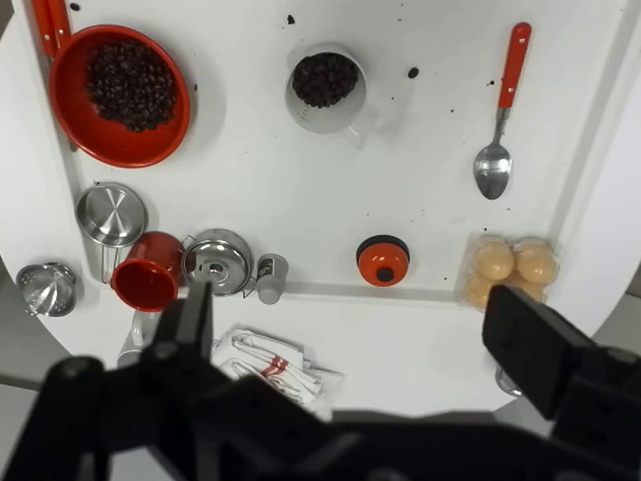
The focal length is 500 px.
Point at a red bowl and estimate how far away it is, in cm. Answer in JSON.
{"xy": [126, 148], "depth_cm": 66.1}
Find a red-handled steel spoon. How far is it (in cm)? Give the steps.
Position in the image: (492, 164)
Edge pixels: (488, 198), (512, 32)
Apparent span = sqrt((512 - 488)^2 + (198 - 32)^2) = 168 px
True span: about 18.7 cm
Distance from the camera = focal length * true span / apparent span = 500 * 18.7 / 168 = 55.7 cm
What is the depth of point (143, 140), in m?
0.661
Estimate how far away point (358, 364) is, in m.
0.824
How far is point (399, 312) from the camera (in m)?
0.749
